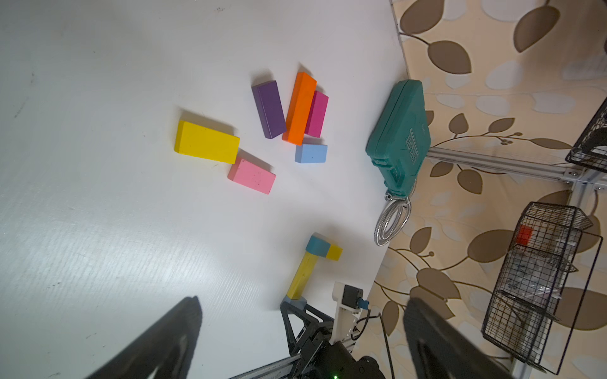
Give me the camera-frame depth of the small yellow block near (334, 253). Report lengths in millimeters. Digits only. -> 469
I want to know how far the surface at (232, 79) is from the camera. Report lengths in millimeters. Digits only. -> 233
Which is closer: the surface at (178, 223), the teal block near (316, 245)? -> surface at (178, 223)
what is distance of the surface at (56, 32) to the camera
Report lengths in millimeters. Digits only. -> 144
